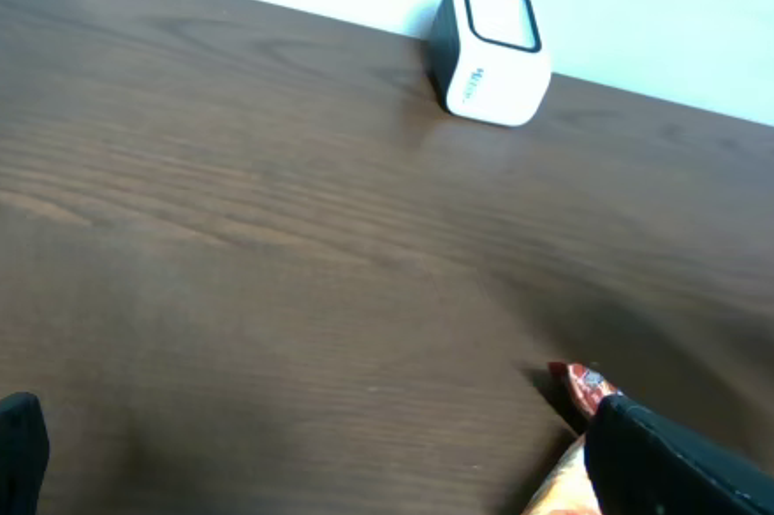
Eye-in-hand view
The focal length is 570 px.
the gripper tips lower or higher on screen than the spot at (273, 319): lower
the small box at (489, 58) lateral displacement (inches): right 5.8
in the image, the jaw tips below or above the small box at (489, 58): below
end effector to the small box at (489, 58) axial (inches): 16.4
